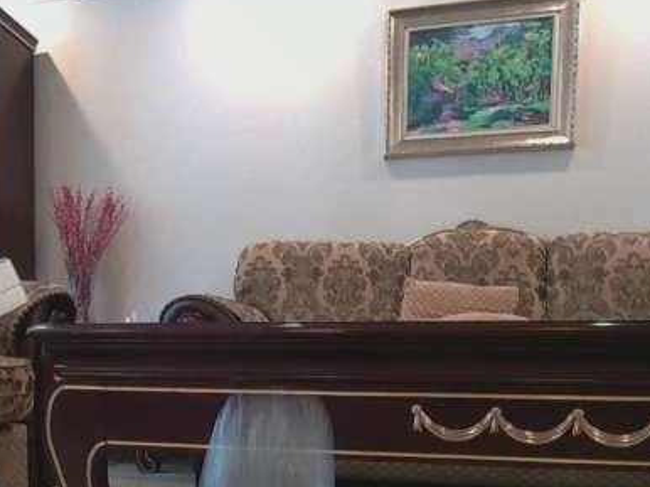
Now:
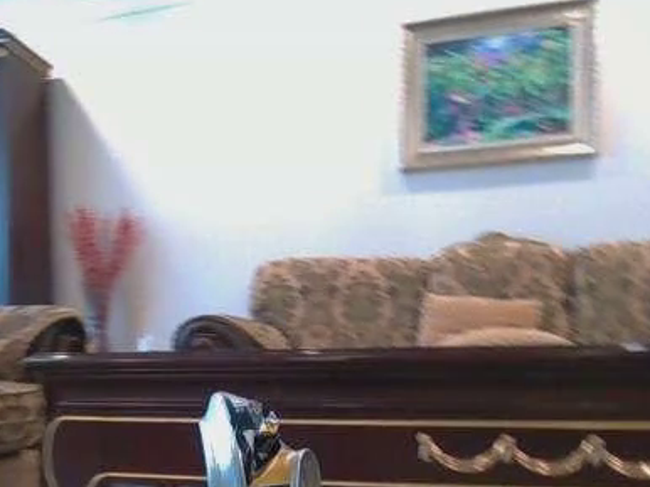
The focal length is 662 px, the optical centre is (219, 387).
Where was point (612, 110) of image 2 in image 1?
[589, 102]
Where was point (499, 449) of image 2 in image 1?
[486, 419]
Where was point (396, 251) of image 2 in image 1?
[378, 236]
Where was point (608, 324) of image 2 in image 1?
[581, 311]
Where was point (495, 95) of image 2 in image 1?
[477, 84]
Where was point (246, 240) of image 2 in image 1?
[230, 222]
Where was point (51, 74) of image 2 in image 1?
[36, 49]
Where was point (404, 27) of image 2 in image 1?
[391, 13]
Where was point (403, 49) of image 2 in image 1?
[389, 36]
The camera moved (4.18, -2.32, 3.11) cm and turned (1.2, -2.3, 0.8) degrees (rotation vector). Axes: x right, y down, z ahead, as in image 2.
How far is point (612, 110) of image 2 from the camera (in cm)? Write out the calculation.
Same point in image 1: (589, 102)
Lens distortion: small
Corrected for the turn = (589, 102) rotated by (-1.2, 2.3, -0.8) degrees = (617, 106)
Parallax in x = 617 − 612 = 5 px, too small to triangulate
Depth by eye ≈ 272.1 cm
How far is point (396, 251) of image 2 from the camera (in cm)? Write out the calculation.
Same point in image 1: (378, 236)
Lens distortion: small
Corrected for the turn = (378, 236) rotated by (-1.2, 2.3, -0.8) degrees = (404, 247)
Parallax in x = 404 − 396 = 8 px, too small to triangulate
Depth by eye ≈ 299.8 cm
